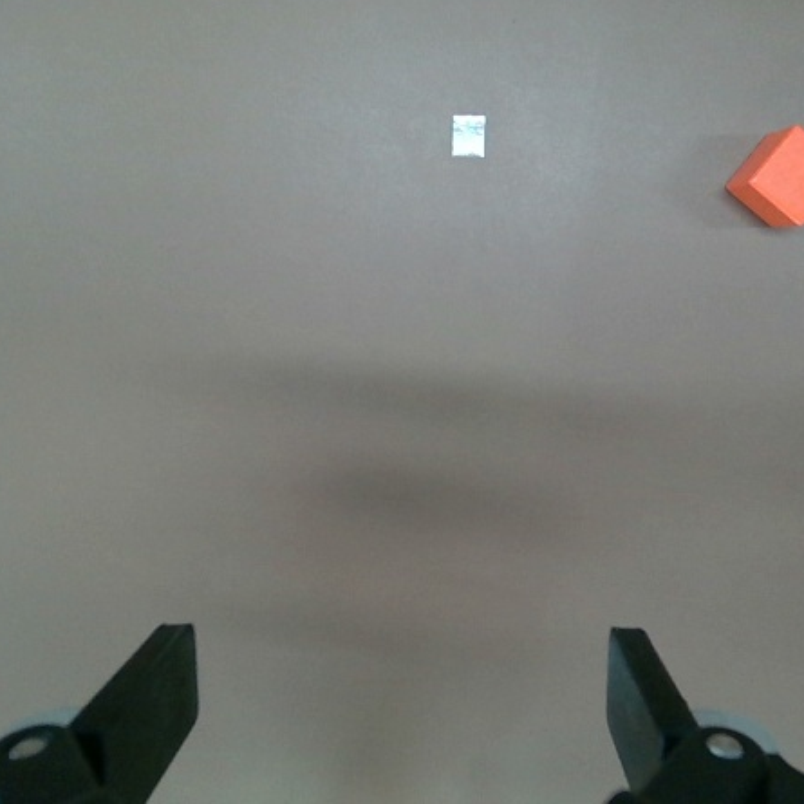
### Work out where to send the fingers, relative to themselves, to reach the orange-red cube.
The fingertips need to go 9.5 inches right, 6.8 inches up and 12.7 inches forward.

